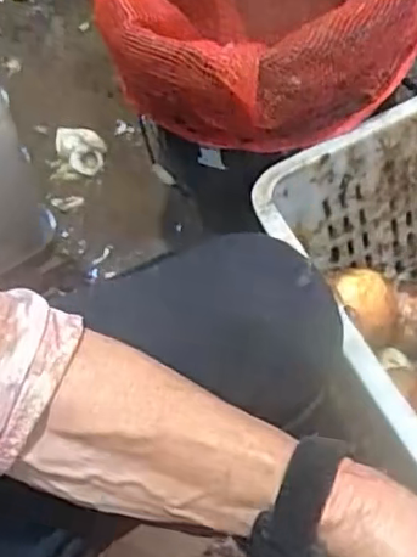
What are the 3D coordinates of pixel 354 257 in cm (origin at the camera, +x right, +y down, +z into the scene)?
(15.4, -2.3, 77.4)

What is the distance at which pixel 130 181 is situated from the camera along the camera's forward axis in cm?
107.3

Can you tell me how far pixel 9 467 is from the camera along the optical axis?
1.133 ft

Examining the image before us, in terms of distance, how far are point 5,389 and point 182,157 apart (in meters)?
0.494

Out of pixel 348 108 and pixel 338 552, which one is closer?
pixel 338 552

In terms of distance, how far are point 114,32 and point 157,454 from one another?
464 millimetres

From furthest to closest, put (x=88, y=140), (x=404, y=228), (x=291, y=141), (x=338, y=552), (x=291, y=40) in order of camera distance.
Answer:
(x=88, y=140)
(x=404, y=228)
(x=291, y=141)
(x=291, y=40)
(x=338, y=552)

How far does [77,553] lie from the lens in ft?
1.333

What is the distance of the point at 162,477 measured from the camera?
0.336 m

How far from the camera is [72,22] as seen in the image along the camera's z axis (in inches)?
53.32

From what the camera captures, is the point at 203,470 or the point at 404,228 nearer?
the point at 203,470

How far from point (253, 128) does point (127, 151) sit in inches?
18.37

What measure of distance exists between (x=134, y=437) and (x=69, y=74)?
96.5 cm

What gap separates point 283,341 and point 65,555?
16.0cm

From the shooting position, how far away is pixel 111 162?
42.86 inches

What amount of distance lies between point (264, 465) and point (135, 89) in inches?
18.70

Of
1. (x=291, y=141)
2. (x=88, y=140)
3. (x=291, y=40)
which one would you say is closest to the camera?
(x=291, y=40)

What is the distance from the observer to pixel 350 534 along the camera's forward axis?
314mm

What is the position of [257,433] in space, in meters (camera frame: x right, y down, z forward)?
(0.022, 0.068, 0.335)

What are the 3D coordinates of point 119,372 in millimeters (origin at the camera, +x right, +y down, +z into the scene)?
(-40, 42, 345)

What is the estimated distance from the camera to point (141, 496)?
1.121ft

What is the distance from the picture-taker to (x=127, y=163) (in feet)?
3.556

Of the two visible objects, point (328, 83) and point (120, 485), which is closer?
point (120, 485)
